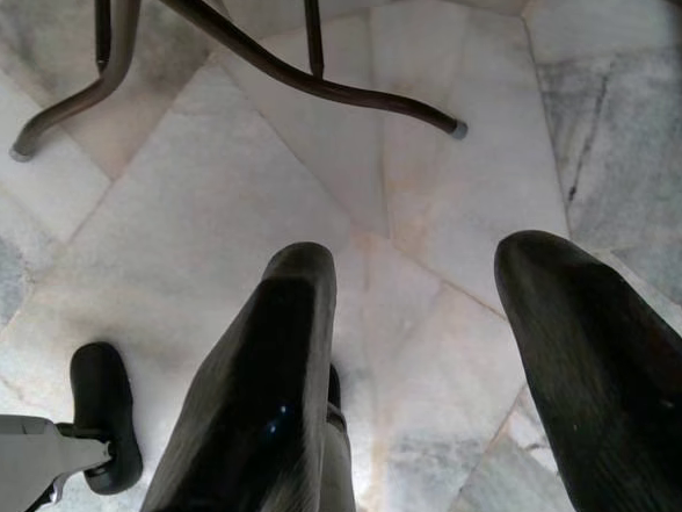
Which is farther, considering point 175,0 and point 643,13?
point 643,13

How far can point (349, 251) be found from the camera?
65.6 cm

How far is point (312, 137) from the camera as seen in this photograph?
26.38 inches

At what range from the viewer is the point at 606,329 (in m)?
0.063

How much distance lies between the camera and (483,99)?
683 millimetres

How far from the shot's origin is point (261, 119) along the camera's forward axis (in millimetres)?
672

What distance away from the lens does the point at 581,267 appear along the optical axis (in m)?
0.076

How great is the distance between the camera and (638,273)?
2.170ft

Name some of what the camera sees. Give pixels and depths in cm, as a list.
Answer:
- pale tiled floor (452, 190): 66.6 cm

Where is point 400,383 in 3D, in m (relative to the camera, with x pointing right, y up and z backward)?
(0.082, -0.174, -0.638)

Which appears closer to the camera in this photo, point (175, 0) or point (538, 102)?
point (175, 0)

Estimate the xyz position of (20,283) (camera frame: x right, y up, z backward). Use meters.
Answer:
(-0.446, -0.038, -0.657)

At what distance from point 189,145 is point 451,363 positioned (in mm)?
481

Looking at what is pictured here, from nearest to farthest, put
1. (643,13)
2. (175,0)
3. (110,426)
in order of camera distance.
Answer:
(175,0) < (110,426) < (643,13)

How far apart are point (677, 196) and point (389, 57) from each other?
47.5cm

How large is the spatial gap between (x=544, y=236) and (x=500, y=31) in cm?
72.3

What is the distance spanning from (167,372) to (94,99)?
14.02 inches

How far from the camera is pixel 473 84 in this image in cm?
68.5
